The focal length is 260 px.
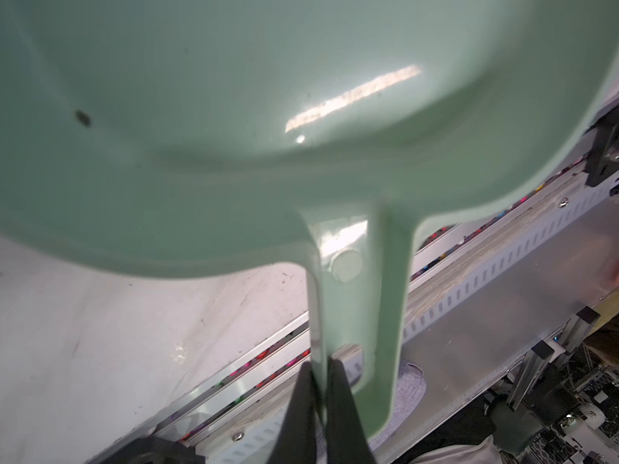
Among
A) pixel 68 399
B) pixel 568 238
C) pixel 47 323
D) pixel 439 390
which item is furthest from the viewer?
pixel 439 390

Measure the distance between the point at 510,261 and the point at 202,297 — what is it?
0.963 feet

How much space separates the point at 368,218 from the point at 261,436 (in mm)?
263

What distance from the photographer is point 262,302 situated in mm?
156

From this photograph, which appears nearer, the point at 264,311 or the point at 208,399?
the point at 264,311

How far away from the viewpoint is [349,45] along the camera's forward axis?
5.6cm

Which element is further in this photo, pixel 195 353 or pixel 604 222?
pixel 604 222

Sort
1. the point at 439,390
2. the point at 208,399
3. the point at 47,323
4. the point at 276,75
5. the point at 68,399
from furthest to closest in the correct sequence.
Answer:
the point at 439,390 > the point at 208,399 > the point at 68,399 > the point at 47,323 > the point at 276,75

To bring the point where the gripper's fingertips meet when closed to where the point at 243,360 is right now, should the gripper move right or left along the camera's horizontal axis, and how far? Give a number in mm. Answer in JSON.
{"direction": "left", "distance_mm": 49}

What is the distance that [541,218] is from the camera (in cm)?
24.0

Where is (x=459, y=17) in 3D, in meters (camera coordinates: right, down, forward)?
(0.034, -0.045, 0.057)

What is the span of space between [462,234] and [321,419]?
0.598 feet

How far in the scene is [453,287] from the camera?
0.795 feet

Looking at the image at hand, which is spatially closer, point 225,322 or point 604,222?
point 225,322

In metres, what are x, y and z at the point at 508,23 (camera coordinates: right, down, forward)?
(0.046, -0.045, 0.057)

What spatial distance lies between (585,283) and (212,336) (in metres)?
0.59

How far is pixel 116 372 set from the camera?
0.14 meters

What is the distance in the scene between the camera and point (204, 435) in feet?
0.70

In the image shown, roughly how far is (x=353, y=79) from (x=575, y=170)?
0.943ft

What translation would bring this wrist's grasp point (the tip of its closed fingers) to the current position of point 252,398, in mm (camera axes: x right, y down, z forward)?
(-50, 75, 120)

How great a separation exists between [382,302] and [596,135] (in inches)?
10.73

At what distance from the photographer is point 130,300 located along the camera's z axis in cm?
12.4

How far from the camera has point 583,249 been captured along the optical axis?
1.094 ft

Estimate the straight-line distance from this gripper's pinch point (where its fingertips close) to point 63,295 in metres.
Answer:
0.11

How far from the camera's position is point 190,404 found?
18.8 centimetres

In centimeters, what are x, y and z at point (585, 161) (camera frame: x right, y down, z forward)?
(25.1, -6.0, 22.4)

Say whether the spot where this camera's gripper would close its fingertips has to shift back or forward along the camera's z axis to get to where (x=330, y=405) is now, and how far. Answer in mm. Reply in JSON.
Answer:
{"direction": "back", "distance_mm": 21}
